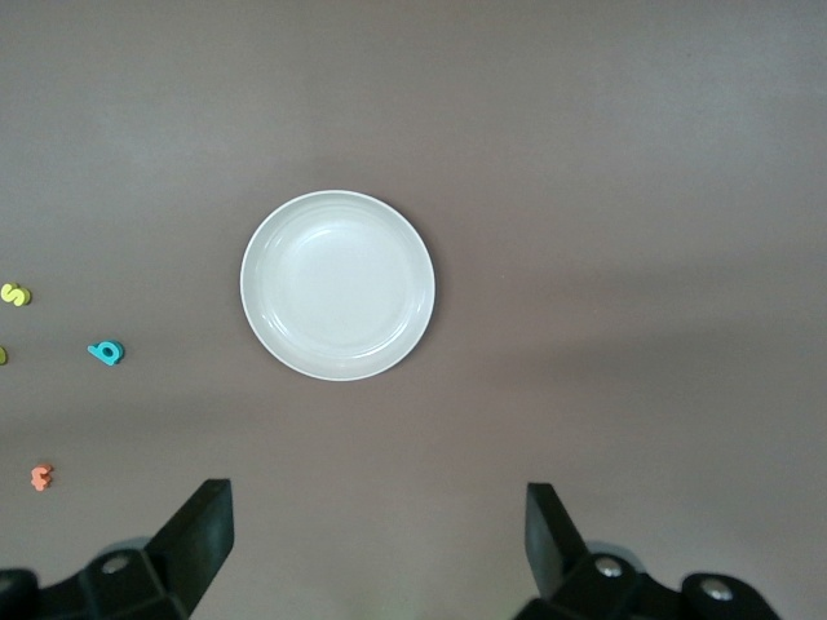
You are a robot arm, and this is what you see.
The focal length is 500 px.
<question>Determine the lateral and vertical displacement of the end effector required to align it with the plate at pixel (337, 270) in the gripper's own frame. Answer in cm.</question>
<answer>Left by 6.9 cm / up by 6.1 cm.</answer>
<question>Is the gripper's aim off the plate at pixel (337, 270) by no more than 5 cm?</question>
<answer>Nope.</answer>
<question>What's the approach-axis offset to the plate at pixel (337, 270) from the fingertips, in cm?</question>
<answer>Roughly 37.5 cm.</answer>
